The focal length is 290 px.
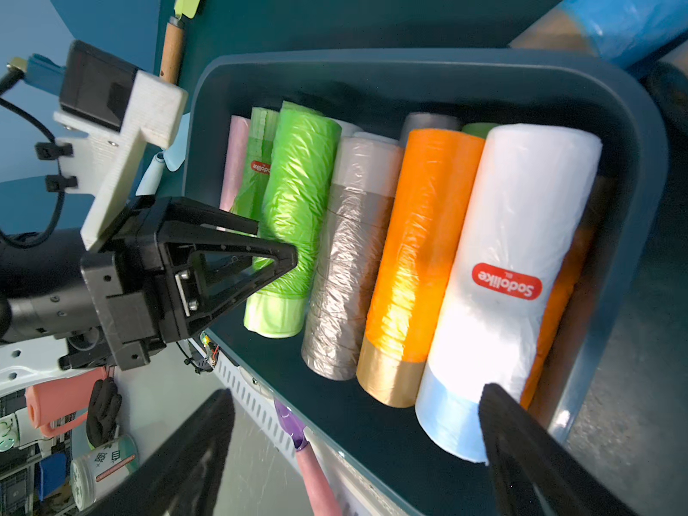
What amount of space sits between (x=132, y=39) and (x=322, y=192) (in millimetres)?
517

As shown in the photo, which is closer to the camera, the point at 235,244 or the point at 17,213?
the point at 235,244

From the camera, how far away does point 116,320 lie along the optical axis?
151mm

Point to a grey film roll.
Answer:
[347,267]

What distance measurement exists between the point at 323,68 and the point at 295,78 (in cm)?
4.4

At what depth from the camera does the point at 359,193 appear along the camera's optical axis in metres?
0.174

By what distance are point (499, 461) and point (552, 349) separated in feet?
0.301

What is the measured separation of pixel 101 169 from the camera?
15.2 centimetres

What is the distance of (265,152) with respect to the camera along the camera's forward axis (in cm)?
27.1

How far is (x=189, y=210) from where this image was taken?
18.6cm

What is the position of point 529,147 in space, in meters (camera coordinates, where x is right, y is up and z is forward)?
(0.079, 0.044, 0.122)

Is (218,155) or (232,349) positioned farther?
(218,155)

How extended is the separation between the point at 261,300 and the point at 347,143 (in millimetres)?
116

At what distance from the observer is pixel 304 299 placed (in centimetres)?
21.1

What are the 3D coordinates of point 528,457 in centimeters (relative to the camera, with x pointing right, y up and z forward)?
(4.6, -4.6, 7.4)

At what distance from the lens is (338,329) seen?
7.49 inches

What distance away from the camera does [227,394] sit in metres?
0.097

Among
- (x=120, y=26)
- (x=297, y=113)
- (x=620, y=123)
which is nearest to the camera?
(x=620, y=123)
